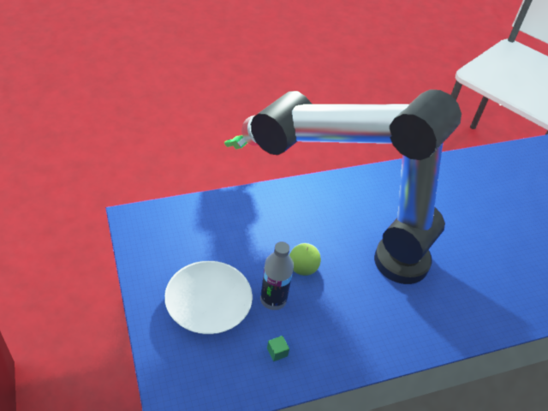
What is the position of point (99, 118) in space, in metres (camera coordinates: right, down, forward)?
(-0.770, -0.384, 2.581)

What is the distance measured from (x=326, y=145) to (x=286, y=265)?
1505 millimetres

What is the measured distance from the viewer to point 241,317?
120.0 centimetres

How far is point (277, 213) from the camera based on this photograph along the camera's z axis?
4.749ft

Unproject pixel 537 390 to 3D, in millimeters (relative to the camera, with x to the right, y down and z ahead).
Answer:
(269, 190, 610)

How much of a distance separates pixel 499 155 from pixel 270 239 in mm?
743

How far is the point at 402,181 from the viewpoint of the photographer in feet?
3.943

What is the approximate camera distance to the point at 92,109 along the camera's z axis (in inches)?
103.14

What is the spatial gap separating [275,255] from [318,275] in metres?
0.208

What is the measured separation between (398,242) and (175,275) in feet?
1.582

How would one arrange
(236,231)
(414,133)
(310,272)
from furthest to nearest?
(236,231)
(310,272)
(414,133)

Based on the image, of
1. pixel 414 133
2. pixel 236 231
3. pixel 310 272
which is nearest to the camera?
pixel 414 133

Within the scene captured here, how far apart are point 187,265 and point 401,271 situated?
0.471 metres

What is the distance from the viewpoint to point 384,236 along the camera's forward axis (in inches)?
50.61

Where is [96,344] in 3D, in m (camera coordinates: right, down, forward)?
(-0.559, 0.438, 1.837)

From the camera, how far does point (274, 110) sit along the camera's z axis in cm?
118.4

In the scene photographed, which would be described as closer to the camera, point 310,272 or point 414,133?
point 414,133

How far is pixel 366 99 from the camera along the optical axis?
286.1 cm

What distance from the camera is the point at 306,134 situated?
3.891 feet

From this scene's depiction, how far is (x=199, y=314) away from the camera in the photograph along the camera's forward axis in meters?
1.225

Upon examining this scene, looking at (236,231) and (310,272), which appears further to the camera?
(236,231)

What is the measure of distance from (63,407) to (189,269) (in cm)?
75.1
